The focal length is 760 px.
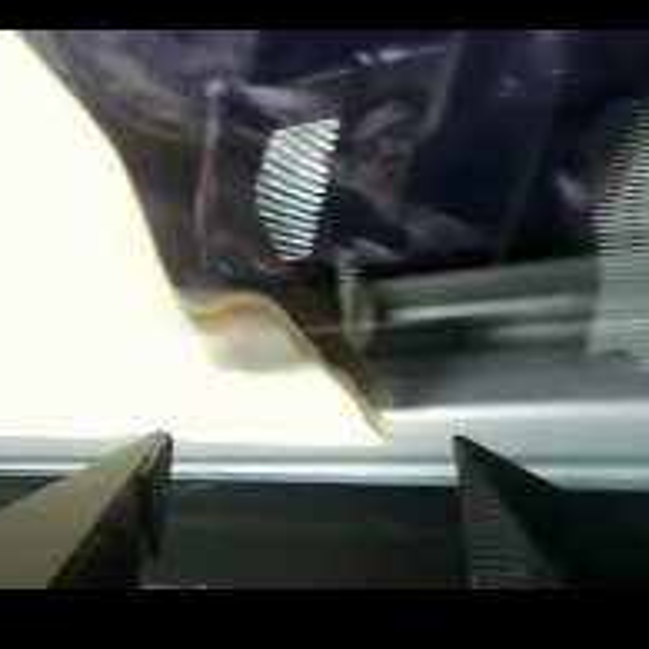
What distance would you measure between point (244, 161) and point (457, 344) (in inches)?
2.58

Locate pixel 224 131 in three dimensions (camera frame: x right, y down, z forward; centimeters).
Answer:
(-1.7, -3.2, 12.8)

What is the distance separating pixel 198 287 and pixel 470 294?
0.192 feet

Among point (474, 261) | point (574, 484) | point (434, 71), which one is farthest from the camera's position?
point (574, 484)

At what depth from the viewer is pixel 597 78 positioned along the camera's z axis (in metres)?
0.109

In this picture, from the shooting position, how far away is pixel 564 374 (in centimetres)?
17.2

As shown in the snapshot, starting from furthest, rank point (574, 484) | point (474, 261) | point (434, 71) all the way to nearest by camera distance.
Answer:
point (574, 484) > point (474, 261) > point (434, 71)

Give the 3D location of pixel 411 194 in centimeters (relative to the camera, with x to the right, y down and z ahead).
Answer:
(1.5, -2.2, 13.4)

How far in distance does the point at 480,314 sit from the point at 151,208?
0.229 ft

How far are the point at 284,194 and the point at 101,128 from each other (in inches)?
1.32

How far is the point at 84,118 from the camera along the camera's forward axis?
12.9 centimetres

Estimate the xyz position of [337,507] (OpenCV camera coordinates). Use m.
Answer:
(0.004, 0.056, 0.234)

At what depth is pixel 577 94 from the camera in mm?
112

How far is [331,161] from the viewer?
5.12 inches

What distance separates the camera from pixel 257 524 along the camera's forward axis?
244 mm

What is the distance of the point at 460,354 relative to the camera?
0.568ft

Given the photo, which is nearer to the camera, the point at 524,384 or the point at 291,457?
the point at 524,384

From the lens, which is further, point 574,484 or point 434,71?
point 574,484

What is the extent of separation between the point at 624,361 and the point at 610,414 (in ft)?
0.074

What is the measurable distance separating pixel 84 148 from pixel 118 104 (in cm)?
1.4

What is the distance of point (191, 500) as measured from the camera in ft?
0.832

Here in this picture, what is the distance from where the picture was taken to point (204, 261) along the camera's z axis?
158mm
